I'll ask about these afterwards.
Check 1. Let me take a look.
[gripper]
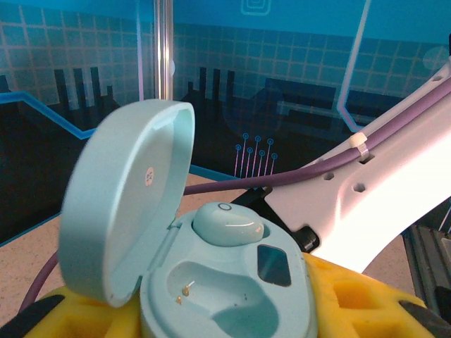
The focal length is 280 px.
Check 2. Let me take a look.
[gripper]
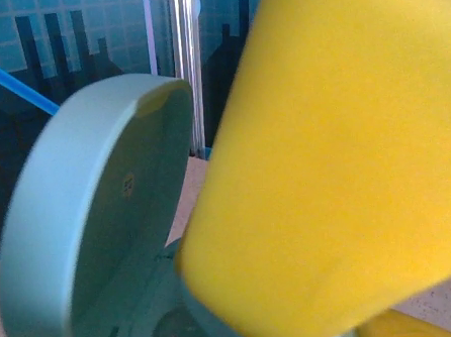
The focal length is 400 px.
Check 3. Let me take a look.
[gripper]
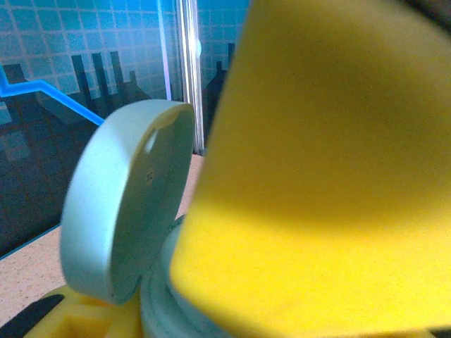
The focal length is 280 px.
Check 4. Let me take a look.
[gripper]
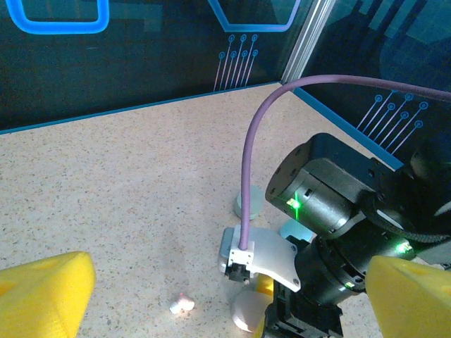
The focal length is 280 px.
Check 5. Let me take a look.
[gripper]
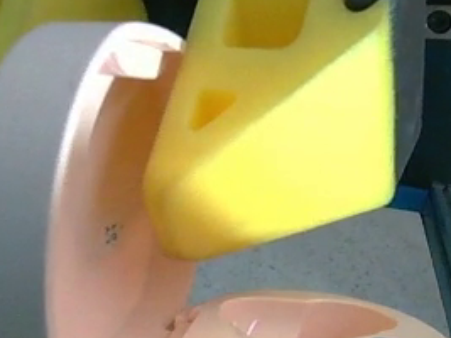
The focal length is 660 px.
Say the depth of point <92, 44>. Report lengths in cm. about 6.8 cm
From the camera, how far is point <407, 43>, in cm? about 9.4 cm
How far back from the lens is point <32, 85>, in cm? about 6.5 cm
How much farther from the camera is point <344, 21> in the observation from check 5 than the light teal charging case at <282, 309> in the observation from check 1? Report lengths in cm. 2.3 cm
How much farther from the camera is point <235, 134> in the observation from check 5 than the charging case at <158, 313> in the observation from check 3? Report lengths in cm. 2.7 cm
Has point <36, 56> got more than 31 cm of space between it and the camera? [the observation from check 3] yep
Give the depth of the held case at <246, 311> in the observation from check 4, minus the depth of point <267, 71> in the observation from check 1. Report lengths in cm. -37.3 cm
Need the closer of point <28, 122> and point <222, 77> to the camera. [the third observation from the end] point <28, 122>
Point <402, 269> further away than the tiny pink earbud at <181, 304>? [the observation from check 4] nope
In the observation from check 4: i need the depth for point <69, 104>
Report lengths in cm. about 50.0 cm
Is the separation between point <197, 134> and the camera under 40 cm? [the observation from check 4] nope
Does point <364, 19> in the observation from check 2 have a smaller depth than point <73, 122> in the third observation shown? yep
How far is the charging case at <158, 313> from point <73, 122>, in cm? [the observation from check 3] about 57.6 cm
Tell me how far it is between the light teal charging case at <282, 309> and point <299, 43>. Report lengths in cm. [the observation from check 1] about 68.3 cm
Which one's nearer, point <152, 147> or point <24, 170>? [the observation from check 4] point <24, 170>
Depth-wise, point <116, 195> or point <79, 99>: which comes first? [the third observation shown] point <116, 195>
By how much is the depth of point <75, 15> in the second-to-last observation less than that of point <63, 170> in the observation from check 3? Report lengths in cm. 12.4 cm
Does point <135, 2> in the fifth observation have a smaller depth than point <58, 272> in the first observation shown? yep
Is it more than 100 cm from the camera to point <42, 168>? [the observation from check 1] nope
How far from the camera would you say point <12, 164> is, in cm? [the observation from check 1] about 50.7 cm
